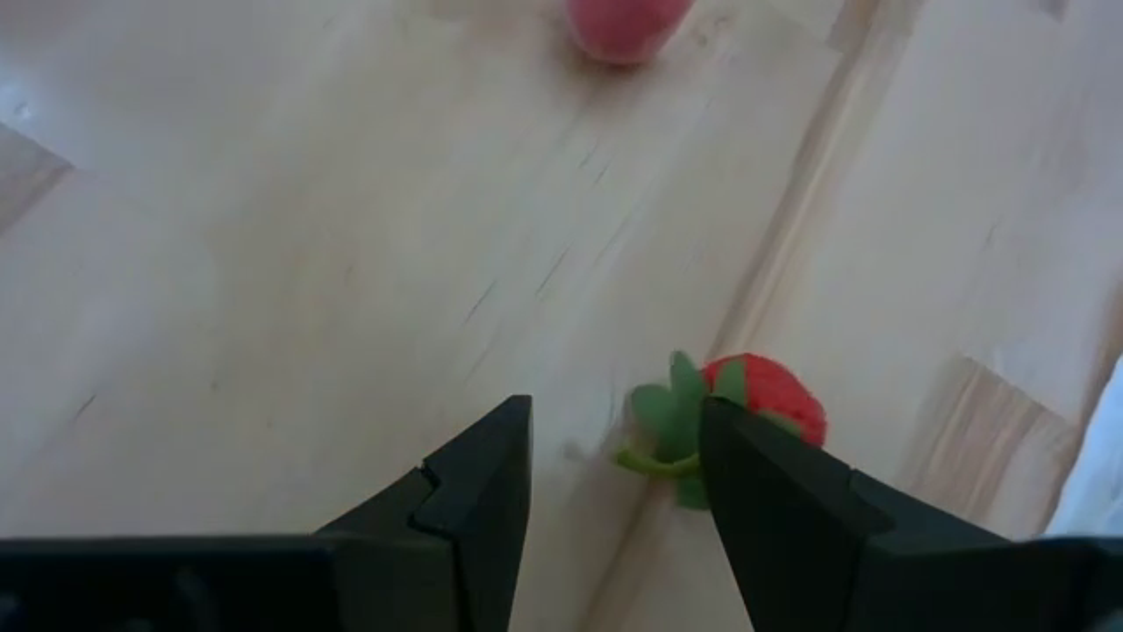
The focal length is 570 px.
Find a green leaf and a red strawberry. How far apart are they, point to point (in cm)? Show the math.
Green leaf: at (653, 397), depth ~ 12.5 cm
Red strawberry: at (781, 395), depth ~ 11.4 cm
Gap in the image plane ~ 2.4 cm
Depth gap = 12.5 - 11.4 = 1.1 cm
Straight-line distance = sqrt(gap in the image plane**2 + depth gap**2) = sqrt(2.4**2 + 1.1**2) = 2.6 cm
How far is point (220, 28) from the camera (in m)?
0.131
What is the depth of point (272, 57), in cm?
13.1
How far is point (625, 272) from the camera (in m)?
0.132
